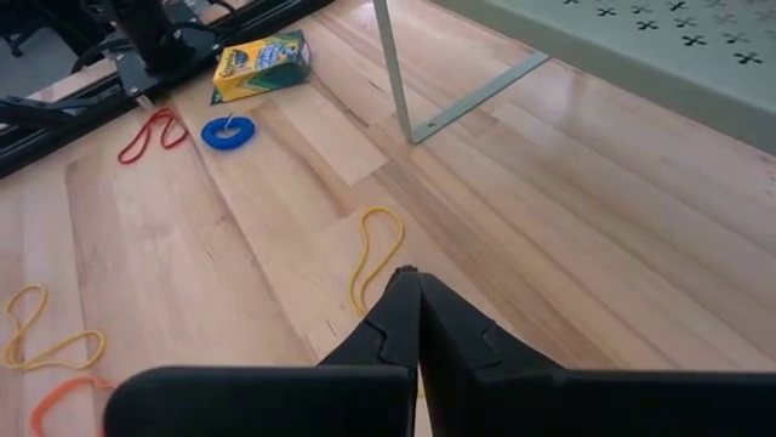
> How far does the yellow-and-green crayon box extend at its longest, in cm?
11 centimetres.
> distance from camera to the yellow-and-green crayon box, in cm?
43 centimetres.
